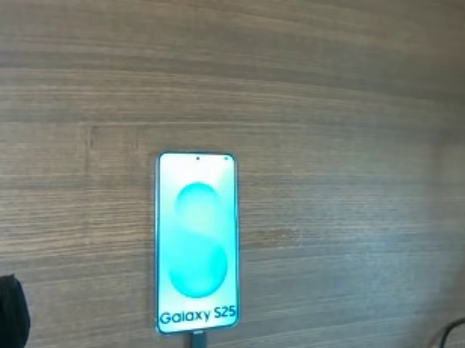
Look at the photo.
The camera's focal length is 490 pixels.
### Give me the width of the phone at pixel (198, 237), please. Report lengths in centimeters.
roughly 6.9cm

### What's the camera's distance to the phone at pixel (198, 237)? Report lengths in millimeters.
roughly 408mm

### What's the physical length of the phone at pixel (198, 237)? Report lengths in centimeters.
roughly 14.4cm

